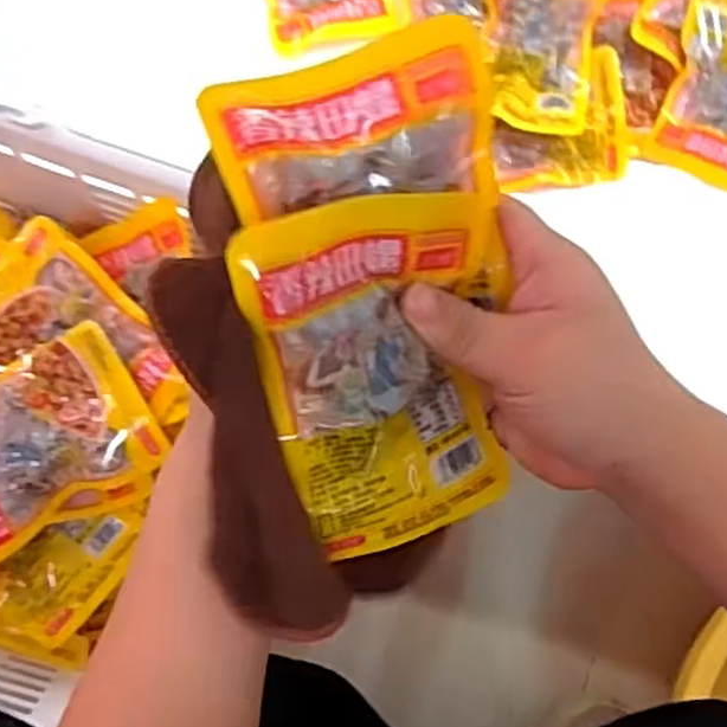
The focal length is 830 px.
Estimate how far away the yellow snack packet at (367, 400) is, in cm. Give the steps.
Edge pixels: (367, 194), (367, 556)
Real size ≈ 12.1 cm
Size in pixels = 556 - 194 = 362 px
Distance from the camera = focal length * real size / size in pixels = 830 * 12.1 / 362 = 27.7 cm
